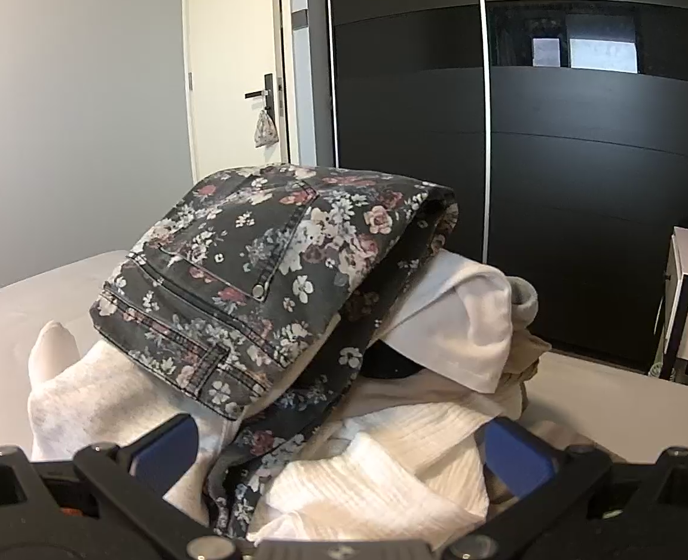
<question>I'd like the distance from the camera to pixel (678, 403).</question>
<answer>49.4 cm</answer>
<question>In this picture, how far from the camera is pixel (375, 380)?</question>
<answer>36.2 cm</answer>
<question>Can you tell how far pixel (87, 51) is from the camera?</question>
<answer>170.1 cm</answer>
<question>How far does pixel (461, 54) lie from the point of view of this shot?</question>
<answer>136.2 cm</answer>
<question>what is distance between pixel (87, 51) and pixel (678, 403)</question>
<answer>245.7 cm</answer>
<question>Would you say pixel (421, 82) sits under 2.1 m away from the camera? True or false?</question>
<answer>true</answer>
